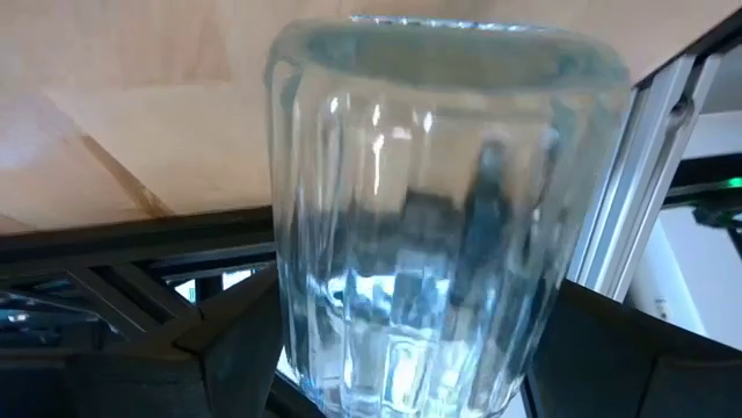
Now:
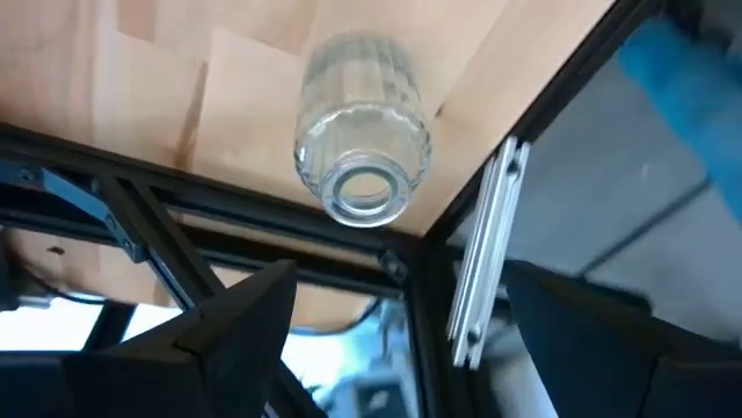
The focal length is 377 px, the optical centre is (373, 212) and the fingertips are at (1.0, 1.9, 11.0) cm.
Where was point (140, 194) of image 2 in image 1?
[121, 275]
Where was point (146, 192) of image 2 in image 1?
[128, 270]
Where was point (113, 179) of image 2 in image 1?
[85, 271]
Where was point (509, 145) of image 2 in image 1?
[679, 73]
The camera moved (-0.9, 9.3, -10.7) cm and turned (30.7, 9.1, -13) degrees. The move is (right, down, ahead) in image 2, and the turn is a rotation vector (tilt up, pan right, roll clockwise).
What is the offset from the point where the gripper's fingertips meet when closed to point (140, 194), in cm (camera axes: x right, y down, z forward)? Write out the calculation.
Same point in image 1: (121, 275)
Lens distortion: small
Corrected for the turn = (121, 275) rotated by (-30.7, -9.1, 13) degrees = (-101, 457)
Disparity in y = 457 − 194 = 263 px
Pixels from centre = 457 − 212 = 245 px
Depth = (focal length × move down − pixels from centre × move ahead) / disparity = (377 × 9.3 − 245 × (-10.7)) / 263 = (3506.1 − (-2621.5)) / 263 = 6127.6 / 263 = 23.3 cm
Right of the camera = (x − centre x) × depth / focal length = (140 − 373) × 23.3 / 377 = -14.4 cm
Down from the camera = (y − centre y) × depth / focal length = (194 − 212) × 23.3 / 377 = -1.1 cm
Offset = (right, down, depth) − fingertips = (-14.4, -1.1, 23.3) − (1.0, 1.9, 11.0) = (-15.4, -3.0, 12.3) cm
Between the fingers? no
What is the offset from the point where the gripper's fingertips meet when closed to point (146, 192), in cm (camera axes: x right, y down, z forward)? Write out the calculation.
Same point in image 1: (128, 270)
Lens distortion: small
Corrected for the turn = (128, 270) rotated by (-30.7, -9.1, 13) degrees = (-84, 451)
Disparity in y = 451 − 192 = 259 px
Pixels from centre = 451 − 212 = 239 px
Depth = (focal length × move down − pixels from centre × move ahead) / disparity = (377 × 9.3 − 239 × (-10.7)) / 259 = (3506.1 − (-2557.3)) / 259 = 6063.4 / 259 = 23.4 cm
Right of the camera = (x − centre x) × depth / focal length = (146 − 373) × 23.4 / 377 = -14.1 cm
Down from the camera = (y − centre y) × depth / focal length = (192 − 212) × 23.4 / 377 = -1.2 cm
Offset = (right, down, depth) − fingertips = (-14.1, -1.2, 23.4) − (1.0, 1.9, 11.0) = (-15.1, -3.1, 12.4) cm
Between the fingers? no
